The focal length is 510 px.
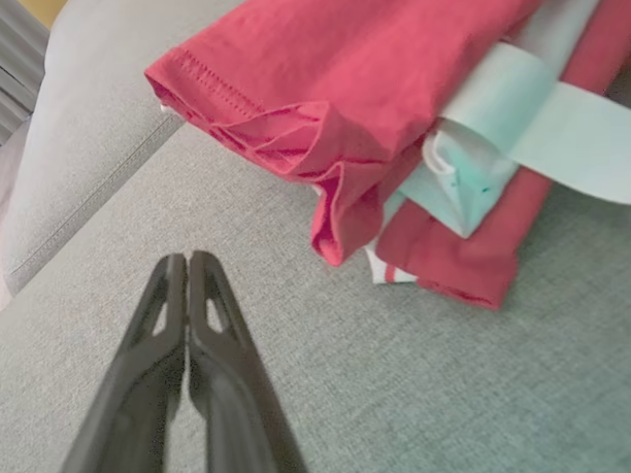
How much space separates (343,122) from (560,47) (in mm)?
65

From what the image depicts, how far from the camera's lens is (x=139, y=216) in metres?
0.314

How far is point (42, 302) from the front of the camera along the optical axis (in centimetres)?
32.9

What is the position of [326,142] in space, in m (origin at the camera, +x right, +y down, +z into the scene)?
(0.003, -0.026, 0.144)

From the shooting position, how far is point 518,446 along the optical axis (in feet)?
0.453

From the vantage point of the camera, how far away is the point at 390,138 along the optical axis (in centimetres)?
15.3

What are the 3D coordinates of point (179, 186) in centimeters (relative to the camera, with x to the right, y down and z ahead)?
(-8.3, -3.1, 30.7)

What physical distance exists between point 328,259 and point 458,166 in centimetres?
4.4

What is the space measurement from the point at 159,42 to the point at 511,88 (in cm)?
56.6

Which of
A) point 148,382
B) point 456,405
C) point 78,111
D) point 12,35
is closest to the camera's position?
point 148,382

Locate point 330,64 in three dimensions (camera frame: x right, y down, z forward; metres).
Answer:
(0.005, -0.058, 0.177)

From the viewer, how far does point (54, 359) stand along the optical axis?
0.867ft

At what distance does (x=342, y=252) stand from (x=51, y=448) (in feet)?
0.579

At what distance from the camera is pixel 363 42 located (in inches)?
6.91

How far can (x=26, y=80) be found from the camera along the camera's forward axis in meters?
3.072

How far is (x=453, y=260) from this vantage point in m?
0.159

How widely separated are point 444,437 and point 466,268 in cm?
4.6

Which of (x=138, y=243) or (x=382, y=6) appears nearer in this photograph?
(x=382, y=6)

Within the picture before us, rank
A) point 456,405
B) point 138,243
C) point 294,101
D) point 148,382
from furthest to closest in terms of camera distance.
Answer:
1. point 138,243
2. point 294,101
3. point 456,405
4. point 148,382

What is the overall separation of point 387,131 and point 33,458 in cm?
21.7

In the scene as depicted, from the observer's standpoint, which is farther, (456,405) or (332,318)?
(332,318)

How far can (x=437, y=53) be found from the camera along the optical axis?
0.507 feet

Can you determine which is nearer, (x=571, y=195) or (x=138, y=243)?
(x=571, y=195)
